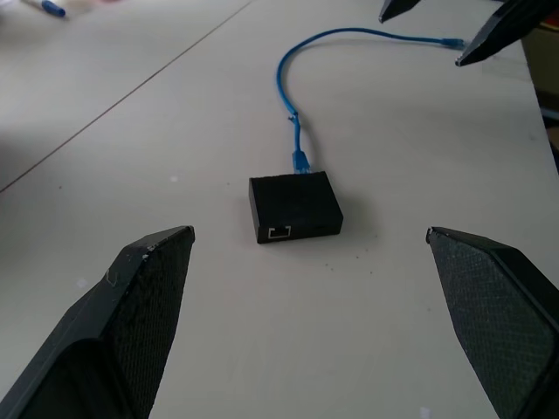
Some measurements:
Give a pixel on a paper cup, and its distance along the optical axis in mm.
The camera can't see the paper cup from here.
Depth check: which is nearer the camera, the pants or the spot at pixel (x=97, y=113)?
I can't find the pants in this picture.
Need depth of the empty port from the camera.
It's roughly 222 mm from the lens.
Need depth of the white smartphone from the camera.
I can't tell, because I don't see any white smartphone.
